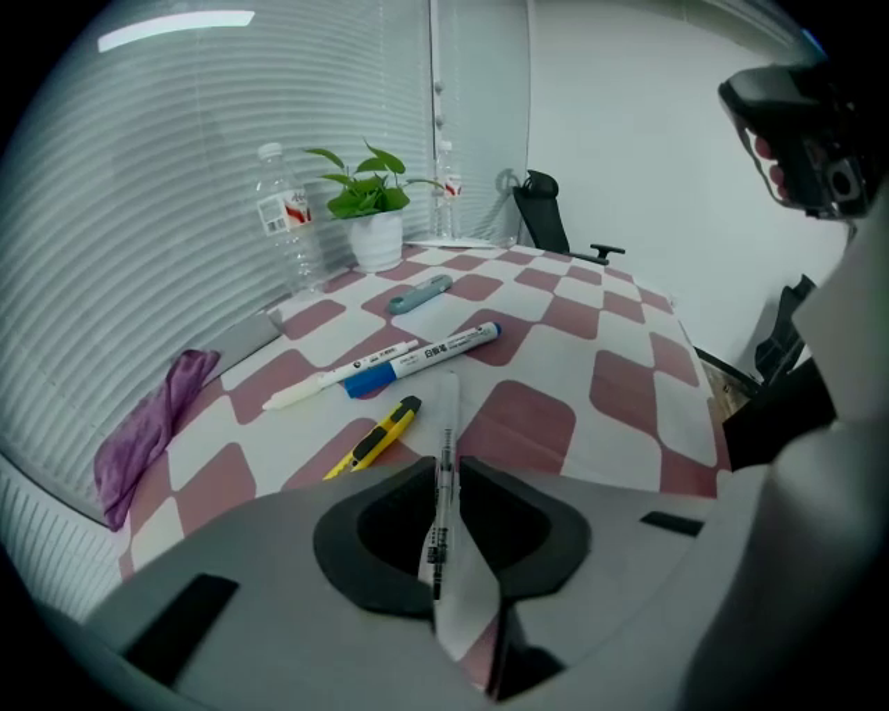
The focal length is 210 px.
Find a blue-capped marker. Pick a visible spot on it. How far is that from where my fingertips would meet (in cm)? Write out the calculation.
Where the fingertips would meet: at (460, 450), depth ~ 11.0 cm
Blue-capped marker: at (461, 342), depth ~ 17.9 cm
Forward = object depth - fingertip depth = 17.9 - 11.0 = 6.9 cm
Right of the fingertips ~ 0.6 cm
Down from the fingertips ~ -6.4 cm
Distance = sqrt(forward**2 + right**2 + down**2) = sqrt(6.9**2 + 0.6**2 + (-6.4)**2) = 9.4 cm
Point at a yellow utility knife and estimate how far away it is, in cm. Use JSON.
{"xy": [403, 415], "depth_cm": 13.2}
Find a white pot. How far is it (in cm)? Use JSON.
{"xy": [375, 235], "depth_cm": 29.9}
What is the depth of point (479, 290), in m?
0.282
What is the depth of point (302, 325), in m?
0.237
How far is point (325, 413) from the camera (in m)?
0.144
